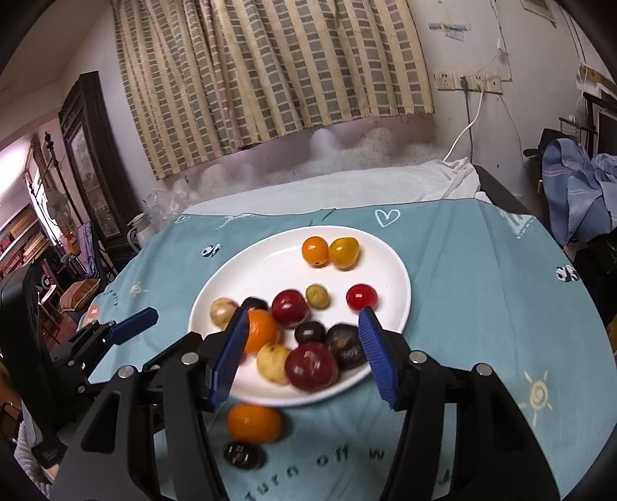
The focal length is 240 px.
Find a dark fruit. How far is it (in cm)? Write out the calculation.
Location: (309, 331)
Edge pixels: (294, 334), (325, 330)
Size in pixels = √((325 − 294)² + (334 − 330)²) = 31 px
Physical size ≈ 3.0 cm
Distance from the camera = focal length × physical size ÷ size in pixels = 240 × 3.0 ÷ 31 = 23.2 cm
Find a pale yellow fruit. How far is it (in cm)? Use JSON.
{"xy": [273, 355], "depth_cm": 18.7}
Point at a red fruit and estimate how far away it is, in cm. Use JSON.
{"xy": [311, 369], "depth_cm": 15.7}
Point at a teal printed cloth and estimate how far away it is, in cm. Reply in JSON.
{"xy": [500, 298], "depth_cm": 17.4}
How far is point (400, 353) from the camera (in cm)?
7.9
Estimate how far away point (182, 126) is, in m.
0.988
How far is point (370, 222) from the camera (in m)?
0.370
